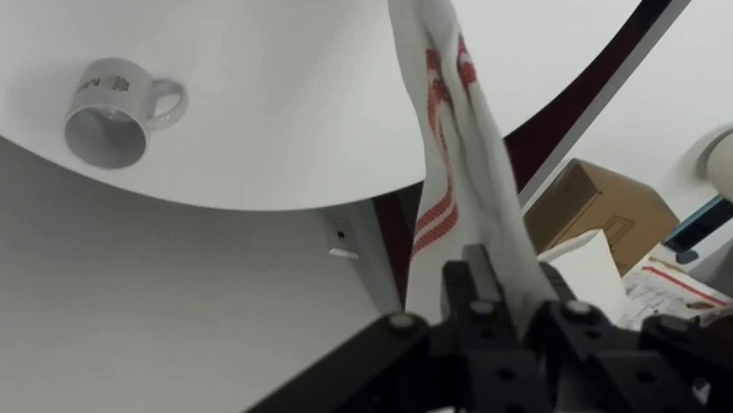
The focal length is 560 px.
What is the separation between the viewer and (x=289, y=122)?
0.718m

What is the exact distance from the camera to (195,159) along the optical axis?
734mm

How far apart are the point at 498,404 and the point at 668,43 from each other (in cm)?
77.8

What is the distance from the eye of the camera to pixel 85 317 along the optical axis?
2.794ft

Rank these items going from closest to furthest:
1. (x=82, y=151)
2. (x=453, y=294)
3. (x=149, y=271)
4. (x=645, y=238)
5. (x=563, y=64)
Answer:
(x=453, y=294), (x=82, y=151), (x=563, y=64), (x=645, y=238), (x=149, y=271)

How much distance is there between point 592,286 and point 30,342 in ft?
2.697

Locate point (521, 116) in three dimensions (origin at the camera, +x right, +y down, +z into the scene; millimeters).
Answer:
(211, -122, 754)

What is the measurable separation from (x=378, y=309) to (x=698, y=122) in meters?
0.649

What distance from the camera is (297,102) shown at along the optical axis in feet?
2.306

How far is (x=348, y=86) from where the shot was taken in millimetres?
698

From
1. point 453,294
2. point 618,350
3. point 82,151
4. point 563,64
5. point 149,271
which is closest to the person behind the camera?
point 618,350

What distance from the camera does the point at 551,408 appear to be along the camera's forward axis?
0.090m

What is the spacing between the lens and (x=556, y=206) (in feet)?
2.711

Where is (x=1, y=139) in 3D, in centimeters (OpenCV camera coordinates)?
(-63.5, -11.6, 101.5)

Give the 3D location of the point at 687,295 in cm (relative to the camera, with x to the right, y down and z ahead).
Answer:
(64.0, 17.7, 108.4)

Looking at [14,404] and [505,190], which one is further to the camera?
[14,404]

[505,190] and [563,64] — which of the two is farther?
[563,64]

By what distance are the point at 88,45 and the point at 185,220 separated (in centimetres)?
48.3

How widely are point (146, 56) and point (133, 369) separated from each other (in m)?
0.453

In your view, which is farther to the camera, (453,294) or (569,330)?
(453,294)

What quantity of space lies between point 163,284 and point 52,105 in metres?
0.376

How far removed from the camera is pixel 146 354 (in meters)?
0.850

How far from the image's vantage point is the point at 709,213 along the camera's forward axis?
945mm
